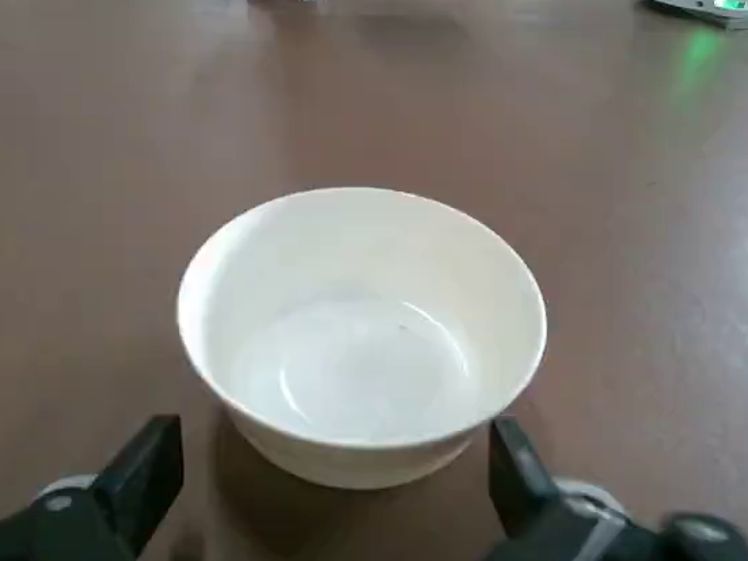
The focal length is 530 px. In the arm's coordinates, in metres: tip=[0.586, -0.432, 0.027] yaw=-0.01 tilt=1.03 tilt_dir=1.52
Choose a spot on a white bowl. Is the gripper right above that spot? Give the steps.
White bowl: at (361, 323)
Where the gripper would land: (336, 469)
Error right in the image ~ 0.007 m
Error up in the image ~ 0.055 m
Image right, in the arm's axes = (cos(yaw), sin(yaw)) = (cos(-0.01), sin(-0.01)) = (1.000, -0.010)
Image up, in the arm's axes = (-sin(yaw), cos(yaw)) = (0.010, 1.000)
Move = error right * image right + error up * image up = 0.007 * (1.000, -0.010) + 0.055 * (0.010, 1.000) = (0.008, 0.055) m
Target = tip + move = (0.586, -0.432) + (0.008, 0.055) = (0.594, -0.377) m
Length of the move = sqrt(0.008**2 + 0.055**2) = 0.056 m
Lined up (within 0.02 m)? 0.056 >= 0.02, so no
